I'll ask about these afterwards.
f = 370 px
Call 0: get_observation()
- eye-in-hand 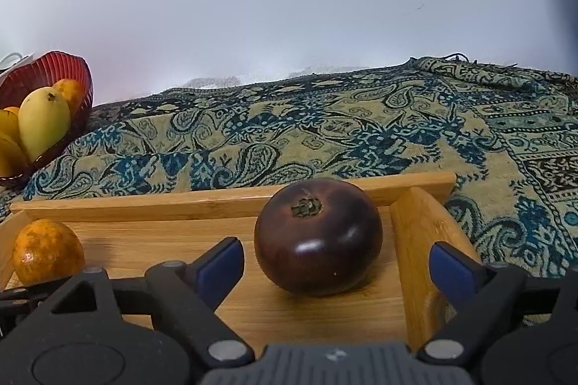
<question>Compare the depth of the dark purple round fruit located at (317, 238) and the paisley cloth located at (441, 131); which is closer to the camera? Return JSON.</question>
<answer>{"answer": "dark purple round fruit"}</answer>
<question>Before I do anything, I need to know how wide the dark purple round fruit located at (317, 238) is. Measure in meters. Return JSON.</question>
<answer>{"answer_m": 0.066}</answer>
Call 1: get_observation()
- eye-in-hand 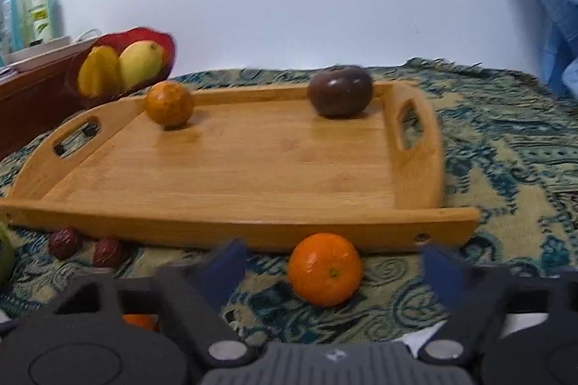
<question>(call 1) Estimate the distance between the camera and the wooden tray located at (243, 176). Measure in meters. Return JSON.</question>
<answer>{"answer_m": 0.274}</answer>
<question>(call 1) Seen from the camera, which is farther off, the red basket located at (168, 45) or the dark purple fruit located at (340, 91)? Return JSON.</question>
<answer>{"answer": "red basket"}</answer>
